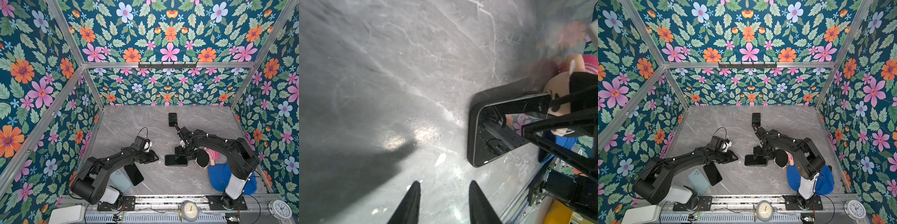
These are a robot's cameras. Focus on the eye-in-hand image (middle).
Q1. Looking at the image, is the case seen at (471, 136) situated on the gripper's left or right?
A1. right

Q2. Camera distance of the case seen at (471, 136)?
A2. approx. 14.9 centimetres

